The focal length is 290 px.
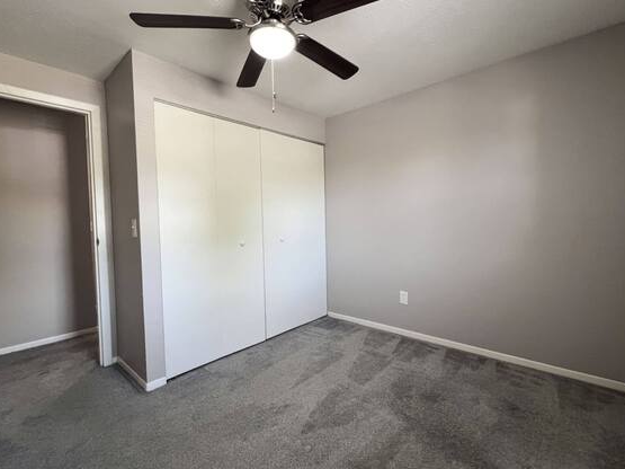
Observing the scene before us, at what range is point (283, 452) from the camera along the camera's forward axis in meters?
1.44

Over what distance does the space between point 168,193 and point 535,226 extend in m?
2.66

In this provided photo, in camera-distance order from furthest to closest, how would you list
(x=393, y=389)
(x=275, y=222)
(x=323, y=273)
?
1. (x=323, y=273)
2. (x=275, y=222)
3. (x=393, y=389)

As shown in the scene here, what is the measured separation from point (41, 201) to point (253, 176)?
208 centimetres

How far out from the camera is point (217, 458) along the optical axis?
143cm

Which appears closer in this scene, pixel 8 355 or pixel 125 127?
pixel 125 127

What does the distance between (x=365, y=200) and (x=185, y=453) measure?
244 centimetres

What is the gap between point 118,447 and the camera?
1535 millimetres

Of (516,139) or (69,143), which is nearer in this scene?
(516,139)

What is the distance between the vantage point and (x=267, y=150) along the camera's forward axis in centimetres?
275

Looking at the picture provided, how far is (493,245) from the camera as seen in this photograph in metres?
2.22

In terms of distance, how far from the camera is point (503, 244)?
7.12 ft

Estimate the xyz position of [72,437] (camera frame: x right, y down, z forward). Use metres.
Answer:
(-1.29, 1.10, 1.61)

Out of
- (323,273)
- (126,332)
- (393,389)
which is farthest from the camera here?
(323,273)

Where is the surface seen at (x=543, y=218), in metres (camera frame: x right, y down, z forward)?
(1.66, -0.12, 1.99)

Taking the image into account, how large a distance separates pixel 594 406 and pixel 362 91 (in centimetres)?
279

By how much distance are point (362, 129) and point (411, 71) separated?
81 cm

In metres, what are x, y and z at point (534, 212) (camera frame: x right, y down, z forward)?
(1.62, -0.16, 2.03)

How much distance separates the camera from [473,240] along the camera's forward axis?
7.60 ft

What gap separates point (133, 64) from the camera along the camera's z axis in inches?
76.0

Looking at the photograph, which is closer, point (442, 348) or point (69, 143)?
point (442, 348)

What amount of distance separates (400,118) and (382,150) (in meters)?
0.33

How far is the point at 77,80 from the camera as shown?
2226 millimetres
